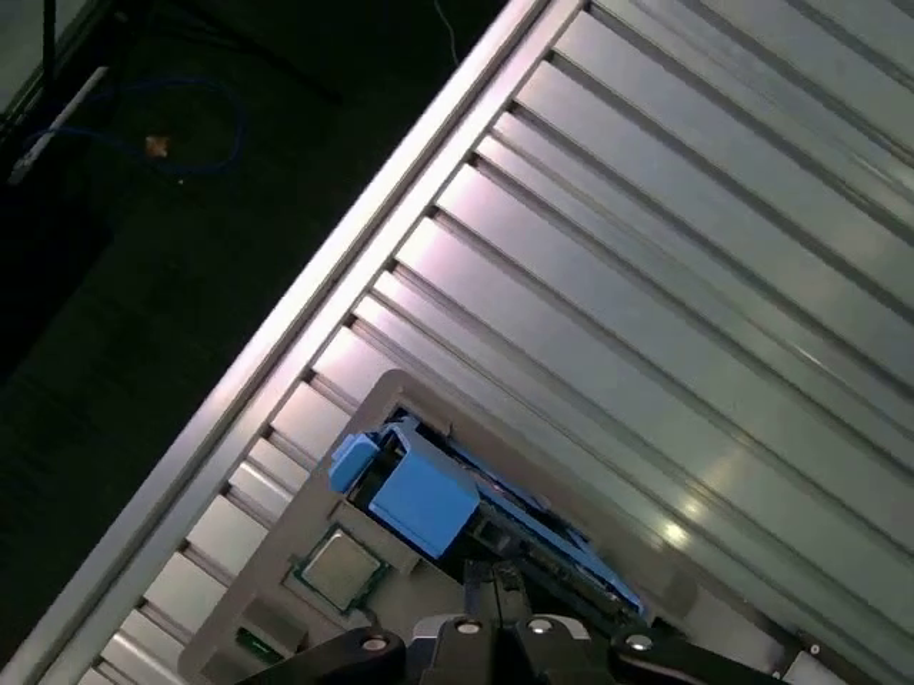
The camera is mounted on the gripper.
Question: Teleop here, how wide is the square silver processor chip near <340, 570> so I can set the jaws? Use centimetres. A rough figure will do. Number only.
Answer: 3

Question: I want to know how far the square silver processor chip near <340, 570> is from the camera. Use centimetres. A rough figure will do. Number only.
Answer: 30

